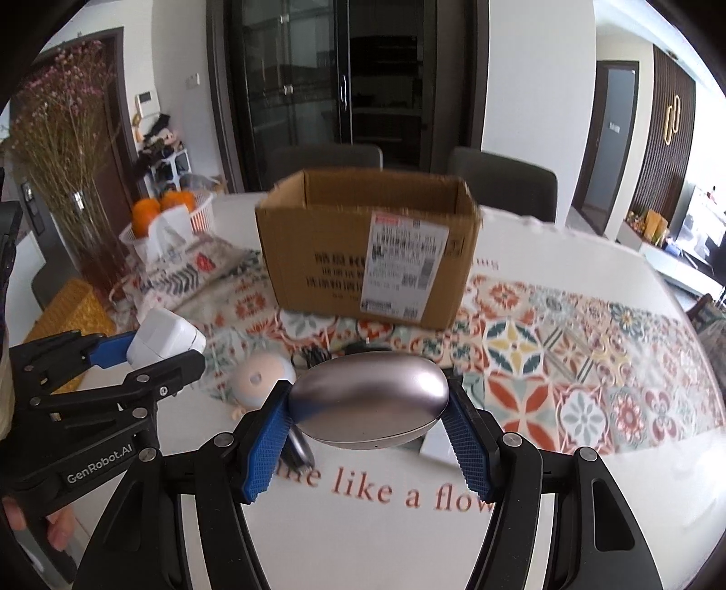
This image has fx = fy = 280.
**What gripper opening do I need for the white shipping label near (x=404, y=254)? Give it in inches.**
Looks like 3.0 in.

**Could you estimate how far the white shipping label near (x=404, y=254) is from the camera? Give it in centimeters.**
Maybe 28.1 cm.

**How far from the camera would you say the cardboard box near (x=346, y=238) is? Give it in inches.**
That's 11.1 in.

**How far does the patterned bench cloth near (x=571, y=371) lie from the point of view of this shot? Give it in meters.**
Depth: 0.292 m.

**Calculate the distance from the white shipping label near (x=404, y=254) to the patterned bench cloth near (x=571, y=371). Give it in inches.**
10.6 in or so.

